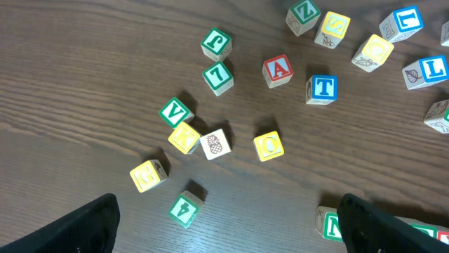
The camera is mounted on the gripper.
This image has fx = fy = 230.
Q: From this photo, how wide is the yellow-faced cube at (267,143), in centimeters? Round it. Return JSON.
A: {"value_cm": 3}
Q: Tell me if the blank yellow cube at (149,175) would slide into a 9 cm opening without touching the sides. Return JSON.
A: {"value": true}
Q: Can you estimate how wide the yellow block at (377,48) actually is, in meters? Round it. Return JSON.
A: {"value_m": 0.03}
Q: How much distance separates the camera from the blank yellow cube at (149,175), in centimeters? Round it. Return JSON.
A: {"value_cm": 28}
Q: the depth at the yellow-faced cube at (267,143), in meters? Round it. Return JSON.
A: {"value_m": 0.27}
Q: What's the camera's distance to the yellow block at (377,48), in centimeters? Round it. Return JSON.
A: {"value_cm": 28}
